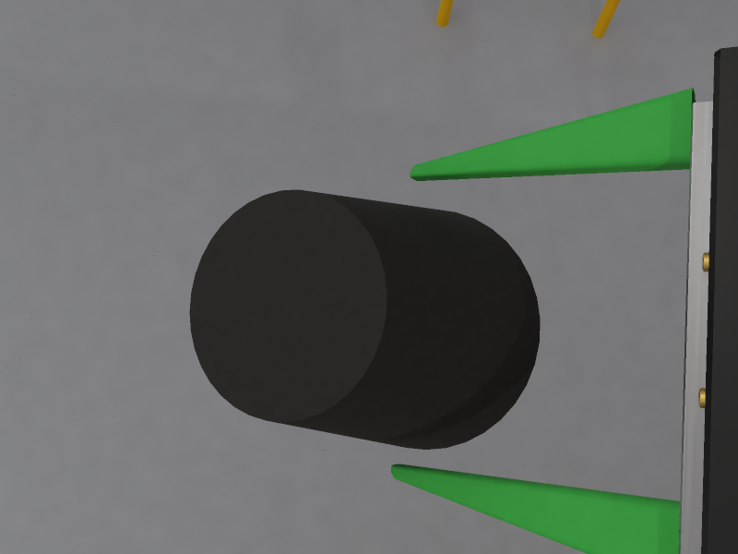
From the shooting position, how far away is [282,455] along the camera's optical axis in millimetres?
1370

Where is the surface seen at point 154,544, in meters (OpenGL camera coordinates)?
(-0.338, -0.421, -1.279)

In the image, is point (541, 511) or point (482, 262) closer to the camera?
point (541, 511)

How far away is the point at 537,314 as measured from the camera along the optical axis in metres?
0.28

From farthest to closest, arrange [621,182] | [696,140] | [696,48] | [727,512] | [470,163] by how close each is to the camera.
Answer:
[696,48] > [621,182] > [470,163] > [696,140] > [727,512]

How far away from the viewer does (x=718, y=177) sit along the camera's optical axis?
0.664 feet

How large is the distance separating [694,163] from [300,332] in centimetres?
11.3

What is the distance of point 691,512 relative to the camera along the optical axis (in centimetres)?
20.5

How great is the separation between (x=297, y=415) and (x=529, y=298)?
104 millimetres

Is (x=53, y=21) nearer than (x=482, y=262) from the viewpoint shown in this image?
No

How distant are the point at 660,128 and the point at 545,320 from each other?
1.36 metres

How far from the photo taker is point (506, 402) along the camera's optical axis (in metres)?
0.28

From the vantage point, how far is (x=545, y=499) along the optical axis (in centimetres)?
22.3

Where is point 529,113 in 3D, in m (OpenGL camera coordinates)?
(0.356, 0.364, -1.806)

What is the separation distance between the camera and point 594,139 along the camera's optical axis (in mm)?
229

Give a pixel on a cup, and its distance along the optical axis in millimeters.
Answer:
[364, 319], 206 millimeters

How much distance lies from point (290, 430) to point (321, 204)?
3.990ft

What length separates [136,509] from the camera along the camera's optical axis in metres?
1.30
